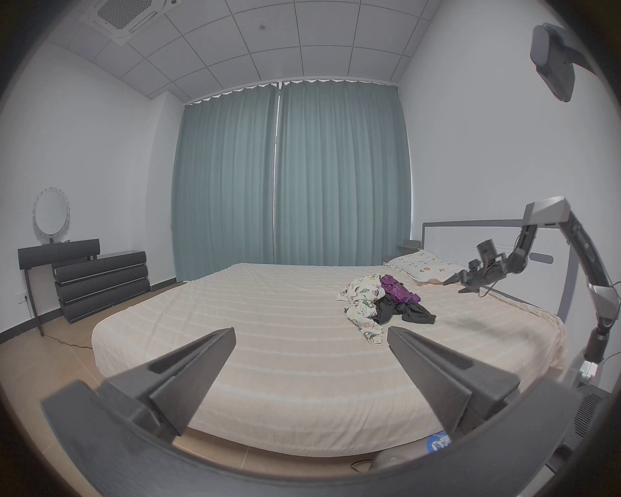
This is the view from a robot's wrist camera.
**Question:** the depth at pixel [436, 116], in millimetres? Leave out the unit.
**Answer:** 1114

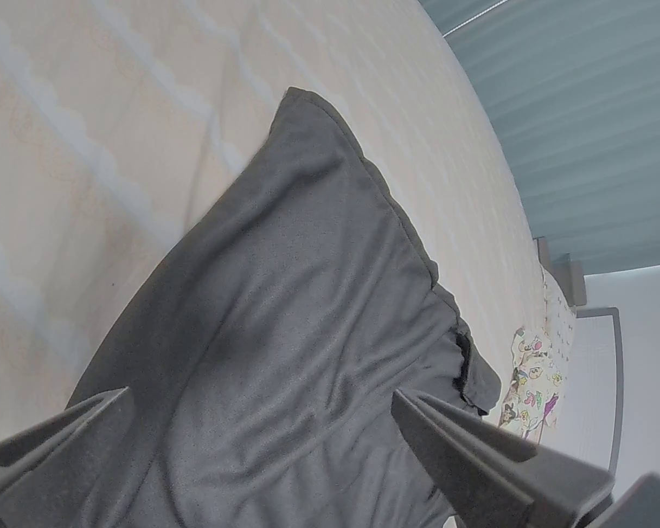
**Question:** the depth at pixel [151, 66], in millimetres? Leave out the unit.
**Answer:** 136

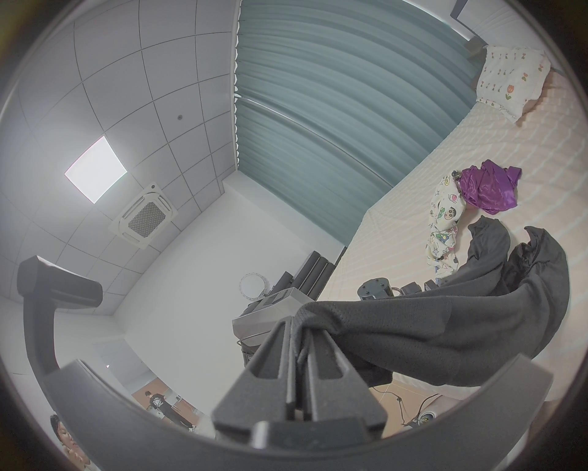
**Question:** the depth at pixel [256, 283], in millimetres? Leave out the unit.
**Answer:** 2872

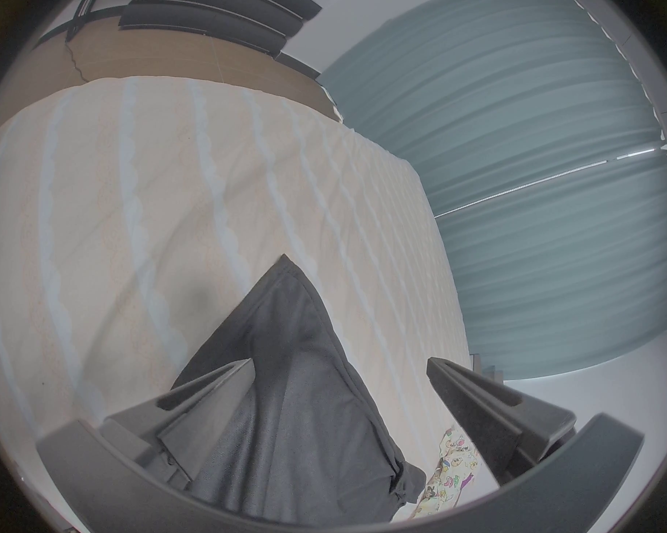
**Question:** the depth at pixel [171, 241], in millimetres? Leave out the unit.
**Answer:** 118

